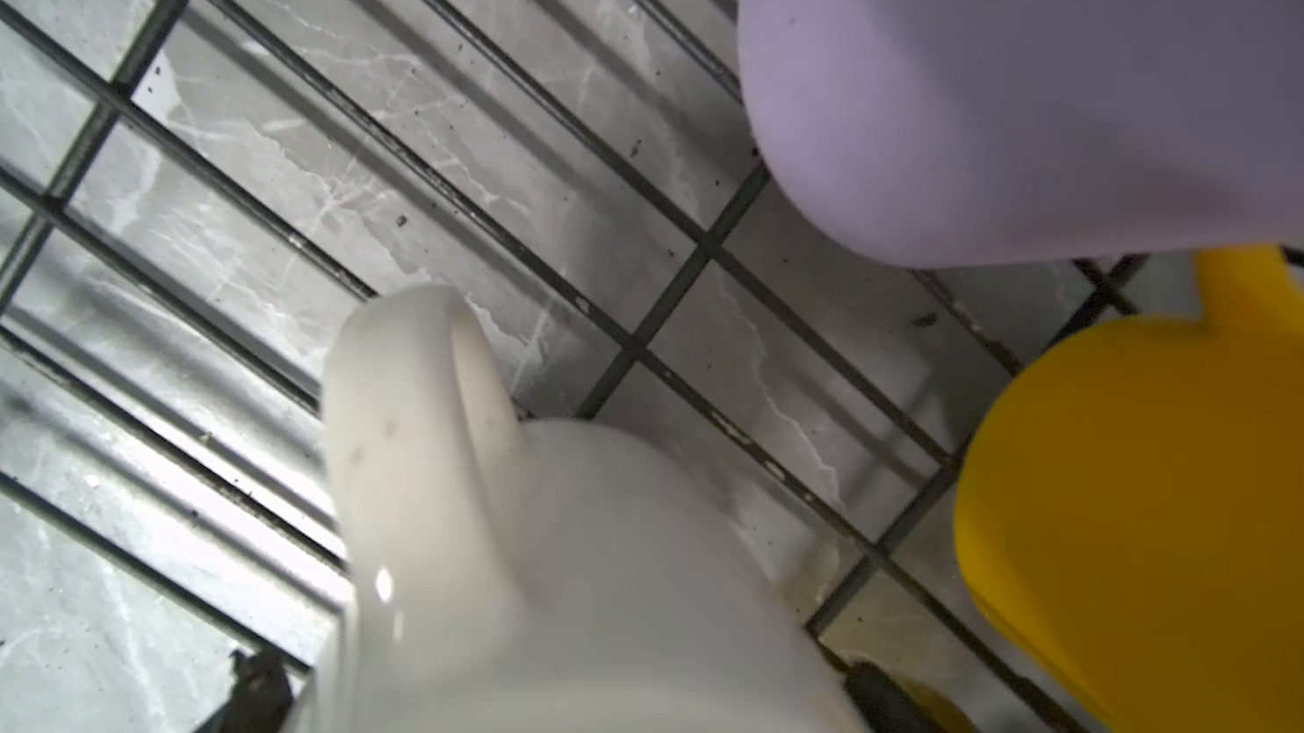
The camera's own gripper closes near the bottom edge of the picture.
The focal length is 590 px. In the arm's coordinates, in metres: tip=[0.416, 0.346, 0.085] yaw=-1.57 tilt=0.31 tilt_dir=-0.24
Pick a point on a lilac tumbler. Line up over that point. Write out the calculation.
Lilac tumbler: pixel (1056, 43)
Going straight down, the gripper lands at: (541, 519)
Gap right in the image ≈ 0.051 m
Gap up in the image ≈ 0.086 m
Image right, in the arm's axes = (cos(yaw), sin(yaw)) = (cos(-1.57), sin(-1.57)) = (0.001, -1.000)
Image up, in the arm's axes = (-sin(yaw), cos(yaw)) = (1.000, 0.001)
Move = gap right * image right + gap up * image up = 0.051 * (0.001, -1.000) + 0.086 * (1.000, 0.001) = (0.086, -0.051) m
New position = tip + move = (0.416, 0.346) + (0.086, -0.051) = (0.502, 0.295) m
Distance to move = sqrt(0.086^2 + (-0.051)^2) = 0.100 m
Already lined up (within 0.02 m)? 0.100 >= 0.02, so no
